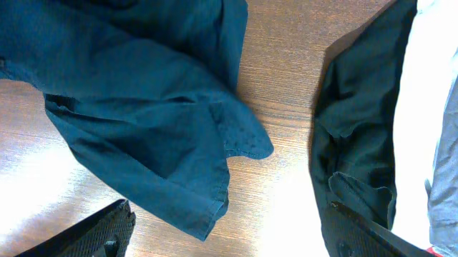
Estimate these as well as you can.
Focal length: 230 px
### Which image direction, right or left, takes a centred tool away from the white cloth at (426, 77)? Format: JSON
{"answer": "left"}

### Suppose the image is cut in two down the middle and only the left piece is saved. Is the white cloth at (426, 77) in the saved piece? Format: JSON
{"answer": "no"}

